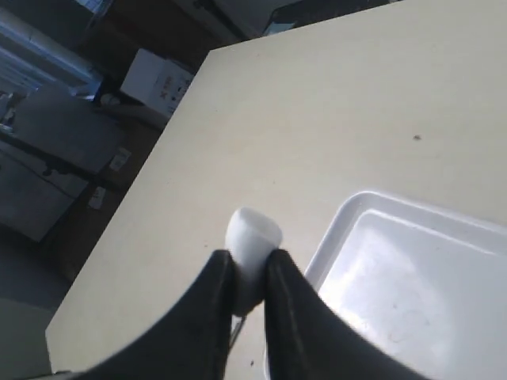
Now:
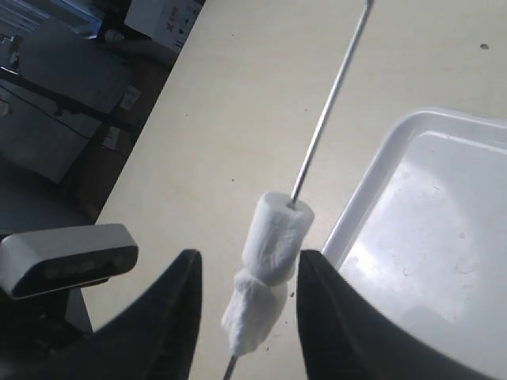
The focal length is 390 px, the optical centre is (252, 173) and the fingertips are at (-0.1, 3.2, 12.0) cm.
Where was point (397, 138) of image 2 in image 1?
[346, 214]
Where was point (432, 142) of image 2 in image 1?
[374, 219]
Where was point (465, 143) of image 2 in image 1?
[399, 222]
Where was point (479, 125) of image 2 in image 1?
[411, 207]
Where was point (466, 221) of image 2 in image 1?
[398, 293]
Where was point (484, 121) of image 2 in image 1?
[414, 204]
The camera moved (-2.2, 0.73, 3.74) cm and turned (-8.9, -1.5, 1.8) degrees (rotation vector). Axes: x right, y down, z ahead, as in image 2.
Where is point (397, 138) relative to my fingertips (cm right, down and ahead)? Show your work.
Same point in image 1: (346, 214)
Lens distortion: small
Corrected for the turn = (346, 214) rotated by (8.9, 1.5, -1.8) degrees = (357, 150)
Parallax in x = 357 - 397 = -40 px
Pixels from centre = 357 - 252 = 105 px
Depth = (focal length * move right - pixels from centre * move ahead) / parallax = (390 * (-2.2) - 105 * 3.74) / (-40) = (-858 - 392.7) / (-40) = -1250.7 / (-40) = 31.3 cm
Right of the camera = (x - centre x) * depth / focal length = (397 - 252) * 31.3 / 390 = 11.6 cm
Down from the camera = (y - centre y) * depth / focal length = (138 - 173) * 31.3 / 390 = -2.8 cm
From the fingertips = (right, down, depth) - fingertips = (11.6, -2.8, 31.3) - (-0.1, 3.2, 12.0) = (11.7, -6.0, 19.3) cm
Would the fingertips close on that exact spot? no
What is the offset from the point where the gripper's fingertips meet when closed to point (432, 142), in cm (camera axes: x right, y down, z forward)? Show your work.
Same point in image 1: (374, 219)
Lens distortion: small
Corrected for the turn = (374, 219) rotated by (8.9, 1.5, -1.8) degrees = (385, 154)
Parallax in x = 385 - 432 = -47 px
Pixels from centre = 385 - 252 = 133 px
Depth = (focal length * move right - pixels from centre * move ahead) / parallax = (390 * (-2.2) - 133 * 3.74) / (-47) = (-858 - 497.42) / (-47) = -1355.42 / (-47) = 28.8 cm
Right of the camera = (x - centre x) * depth / focal length = (432 - 252) * 28.8 / 390 = 13.3 cm
Down from the camera = (y - centre y) * depth / focal length = (142 - 173) * 28.8 / 390 = -2.3 cm
From the fingertips = (right, down, depth) - fingertips = (13.3, -2.3, 28.8) - (-0.1, 3.2, 12.0) = (13.4, -5.5, 16.8) cm
Would the fingertips close on that exact spot? no
